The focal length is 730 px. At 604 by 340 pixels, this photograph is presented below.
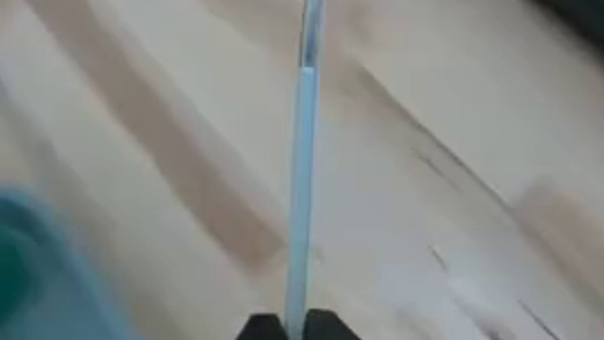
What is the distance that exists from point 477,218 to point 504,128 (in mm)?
56

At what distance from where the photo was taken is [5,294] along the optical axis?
1.285 feet

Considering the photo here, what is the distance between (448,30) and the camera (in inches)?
18.14

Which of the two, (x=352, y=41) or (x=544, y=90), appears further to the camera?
(x=352, y=41)

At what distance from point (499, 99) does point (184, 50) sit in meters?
0.203

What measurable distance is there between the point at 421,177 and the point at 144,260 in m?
0.169

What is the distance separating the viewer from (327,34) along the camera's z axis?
18.71 inches

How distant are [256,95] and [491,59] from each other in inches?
5.53

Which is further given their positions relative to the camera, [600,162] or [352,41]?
[352,41]

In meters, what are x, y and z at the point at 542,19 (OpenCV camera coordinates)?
(0.137, -0.087, 0.452)

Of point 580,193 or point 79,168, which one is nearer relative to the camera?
point 580,193

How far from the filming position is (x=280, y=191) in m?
0.432

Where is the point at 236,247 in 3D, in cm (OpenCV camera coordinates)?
(-4.0, 4.6, 42.2)

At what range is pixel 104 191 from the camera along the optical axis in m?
0.453

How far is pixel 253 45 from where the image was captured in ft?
1.580

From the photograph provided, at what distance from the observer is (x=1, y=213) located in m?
0.435

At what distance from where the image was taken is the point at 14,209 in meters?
0.433

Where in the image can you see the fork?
(305,108)
